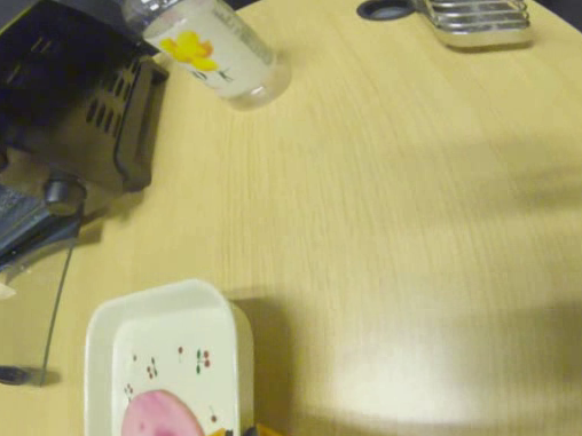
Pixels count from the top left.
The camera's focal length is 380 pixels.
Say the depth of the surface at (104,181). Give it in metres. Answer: 0.27
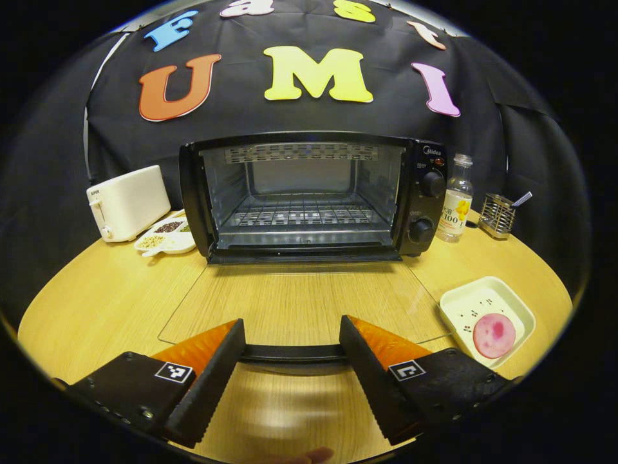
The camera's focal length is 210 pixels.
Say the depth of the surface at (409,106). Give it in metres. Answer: 0.50
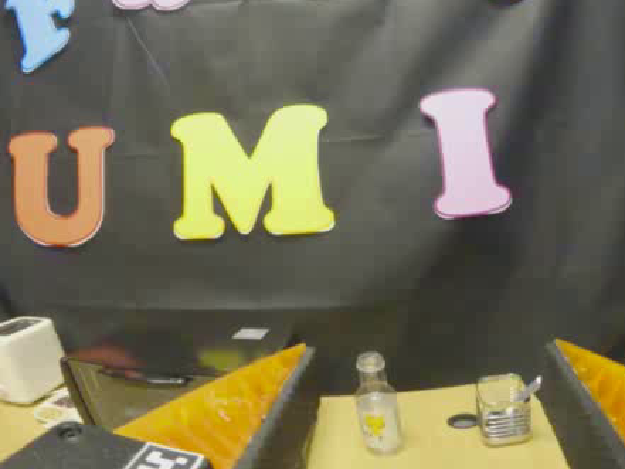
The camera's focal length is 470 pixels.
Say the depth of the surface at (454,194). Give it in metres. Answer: 0.92
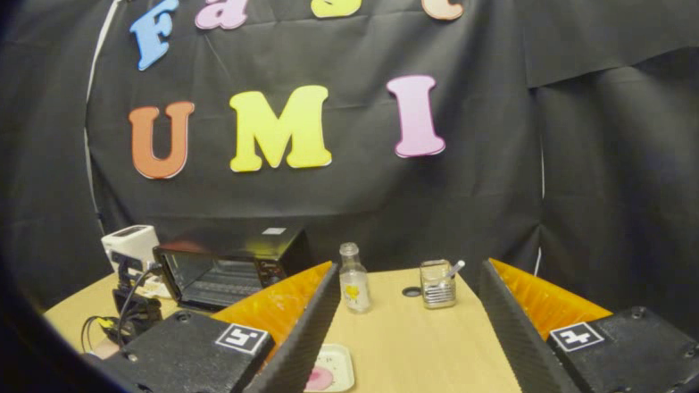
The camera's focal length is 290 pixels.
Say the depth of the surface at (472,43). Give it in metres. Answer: 0.82
